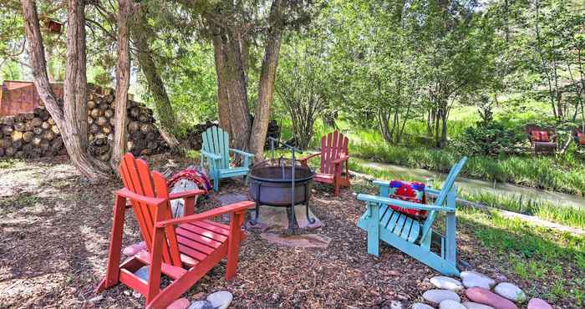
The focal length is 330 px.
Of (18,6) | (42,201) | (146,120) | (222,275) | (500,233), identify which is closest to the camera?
(222,275)

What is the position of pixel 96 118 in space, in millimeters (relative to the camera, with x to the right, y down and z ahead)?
(-3229, -599, 5426)

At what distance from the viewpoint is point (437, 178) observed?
18.2ft

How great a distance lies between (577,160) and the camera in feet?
18.4

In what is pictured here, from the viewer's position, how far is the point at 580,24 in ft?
17.7

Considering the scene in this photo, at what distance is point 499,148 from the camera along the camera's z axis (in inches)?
252

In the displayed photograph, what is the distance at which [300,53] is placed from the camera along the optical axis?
21.6 ft

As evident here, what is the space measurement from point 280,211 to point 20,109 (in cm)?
537

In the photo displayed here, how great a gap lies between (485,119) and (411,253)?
605 cm

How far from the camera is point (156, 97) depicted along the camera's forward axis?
518 centimetres

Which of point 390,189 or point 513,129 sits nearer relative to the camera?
point 390,189

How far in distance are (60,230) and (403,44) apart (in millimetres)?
6559

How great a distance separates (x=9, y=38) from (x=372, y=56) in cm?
608

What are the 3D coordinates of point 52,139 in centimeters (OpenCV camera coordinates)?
(-394, -24, 539)

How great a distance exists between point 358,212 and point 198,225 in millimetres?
1648

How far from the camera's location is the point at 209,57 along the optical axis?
6711 millimetres

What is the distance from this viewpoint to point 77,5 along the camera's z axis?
358 cm

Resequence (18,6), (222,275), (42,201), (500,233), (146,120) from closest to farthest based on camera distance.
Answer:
(222,275) < (500,233) < (42,201) < (18,6) < (146,120)

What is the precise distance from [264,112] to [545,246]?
352 cm

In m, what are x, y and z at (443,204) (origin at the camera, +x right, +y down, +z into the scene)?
(1.05, 0.35, 2.29)

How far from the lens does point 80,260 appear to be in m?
2.05

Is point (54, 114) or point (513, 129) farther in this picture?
point (513, 129)
